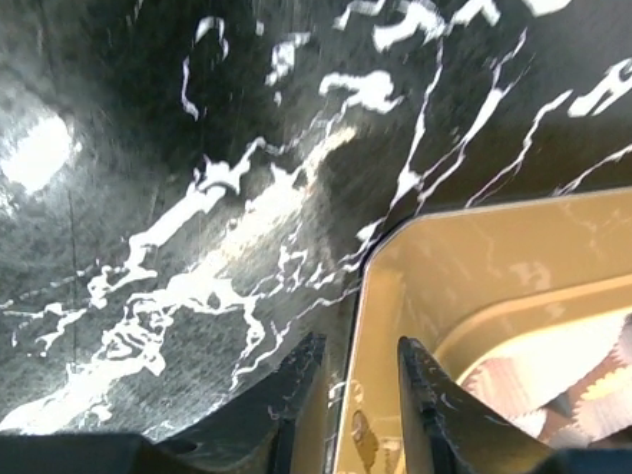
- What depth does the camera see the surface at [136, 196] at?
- ~15 cm.
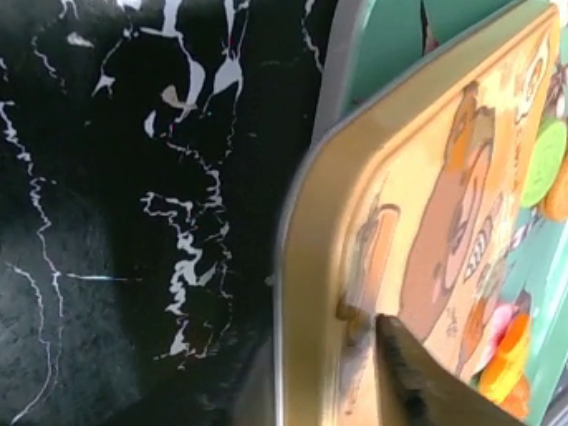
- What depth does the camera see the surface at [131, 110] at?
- ~15 cm.
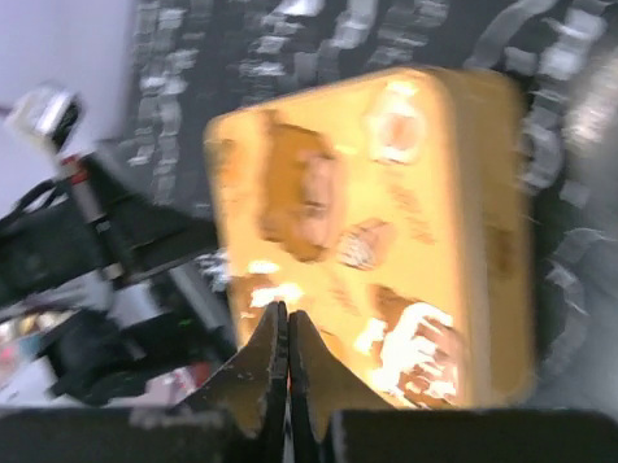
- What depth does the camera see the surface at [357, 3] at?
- ~31 cm.
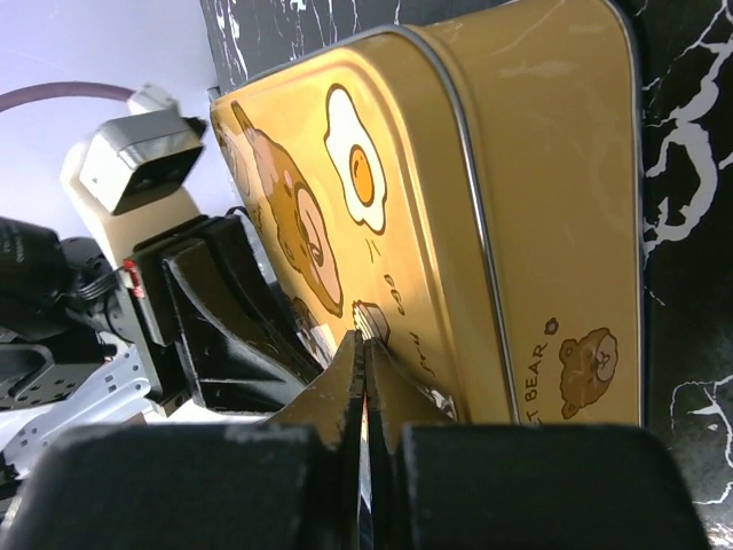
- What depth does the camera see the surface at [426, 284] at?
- ~9 cm.
